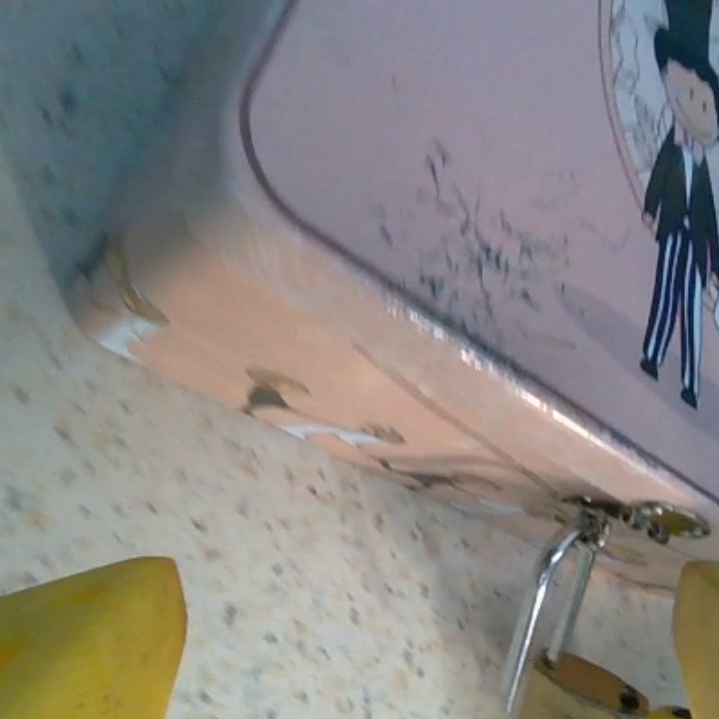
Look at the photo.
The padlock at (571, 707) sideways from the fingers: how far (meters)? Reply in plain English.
Maybe 0.037 metres right.
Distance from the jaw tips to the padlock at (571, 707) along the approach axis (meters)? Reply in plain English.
Still 0.050 metres.
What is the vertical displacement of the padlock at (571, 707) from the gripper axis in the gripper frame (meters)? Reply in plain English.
Looks like 0.092 metres down.
